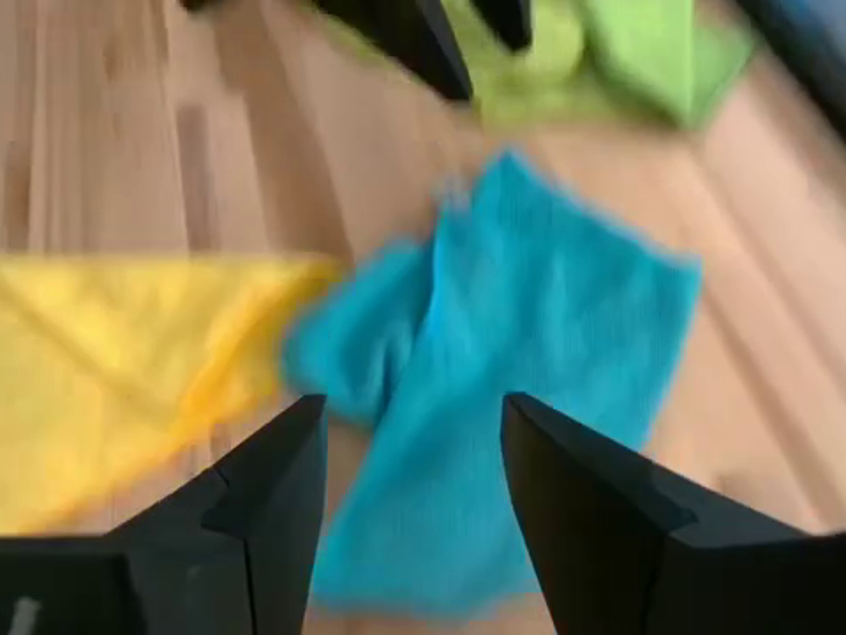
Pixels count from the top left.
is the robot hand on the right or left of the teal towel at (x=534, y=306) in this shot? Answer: left
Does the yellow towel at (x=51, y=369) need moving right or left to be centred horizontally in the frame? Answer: right
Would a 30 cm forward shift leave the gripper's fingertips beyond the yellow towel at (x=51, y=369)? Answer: yes
